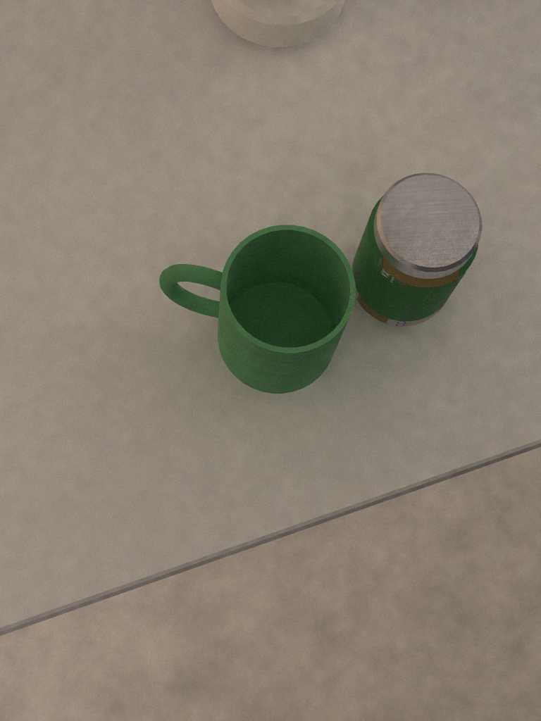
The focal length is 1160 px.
distance from camera to the surface at x=196, y=719: 60.7 inches
estimated 3D distance, the mug near x=274, y=305 to the jar near x=415, y=248: 4.7 inches
viewer distance to the jar near x=415, y=248: 24.8 inches
